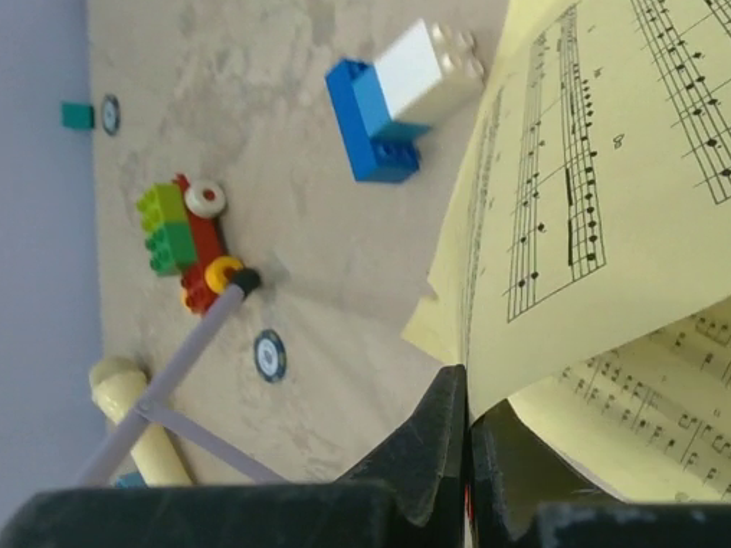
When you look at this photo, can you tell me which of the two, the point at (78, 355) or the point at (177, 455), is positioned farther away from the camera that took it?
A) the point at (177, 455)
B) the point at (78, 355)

B

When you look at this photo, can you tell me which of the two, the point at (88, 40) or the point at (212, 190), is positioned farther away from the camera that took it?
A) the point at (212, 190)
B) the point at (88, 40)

B

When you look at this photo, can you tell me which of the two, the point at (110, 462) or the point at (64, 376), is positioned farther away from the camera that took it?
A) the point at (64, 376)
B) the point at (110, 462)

A

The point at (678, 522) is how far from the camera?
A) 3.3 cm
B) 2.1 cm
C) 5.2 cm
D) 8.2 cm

A

